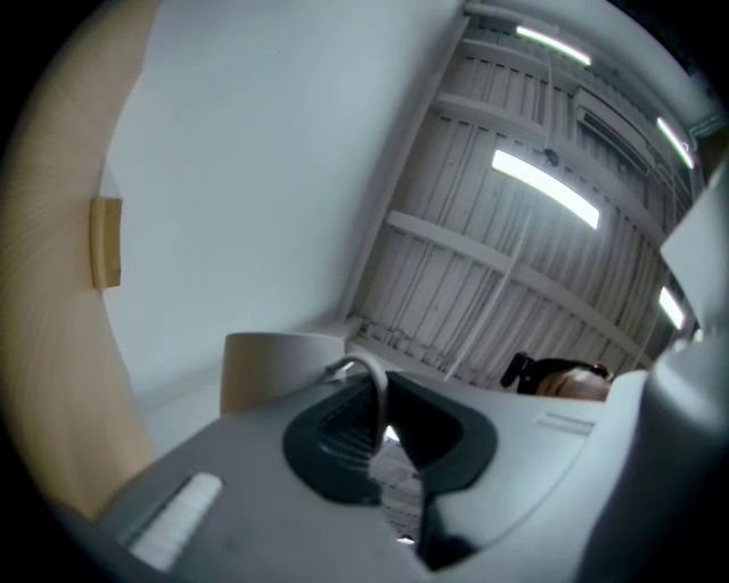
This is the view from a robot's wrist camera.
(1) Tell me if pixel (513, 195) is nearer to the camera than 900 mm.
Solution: No
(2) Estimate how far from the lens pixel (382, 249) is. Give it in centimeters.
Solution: 182 cm
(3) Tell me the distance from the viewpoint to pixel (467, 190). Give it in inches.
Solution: 59 in
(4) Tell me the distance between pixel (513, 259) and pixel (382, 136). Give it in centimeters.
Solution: 148 cm
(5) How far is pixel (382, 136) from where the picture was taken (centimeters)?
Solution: 106 cm
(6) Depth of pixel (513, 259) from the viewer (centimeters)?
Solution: 124 cm
